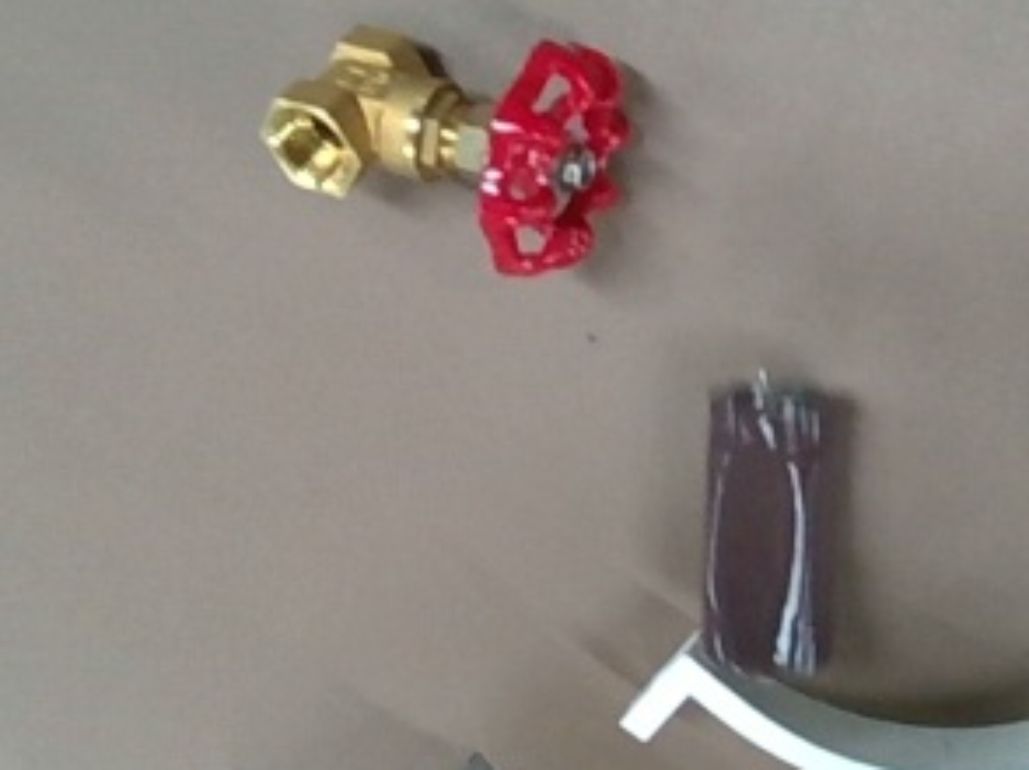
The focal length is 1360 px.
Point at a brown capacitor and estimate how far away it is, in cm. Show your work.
Pixel: (775, 530)
Opposite edges: (766, 672), (779, 389)
Apparent size = sqrt((779 - 766)^2 + (672 - 389)^2) = 283 px
True size ≈ 6.6 cm
Depth = focal length * true size / apparent size = 1360 * 6.6 / 283 = 31.7 cm
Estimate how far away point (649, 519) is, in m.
0.334
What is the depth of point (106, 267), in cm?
36.3
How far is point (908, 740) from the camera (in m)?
0.319
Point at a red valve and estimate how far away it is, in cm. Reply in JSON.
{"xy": [530, 159], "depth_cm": 27.5}
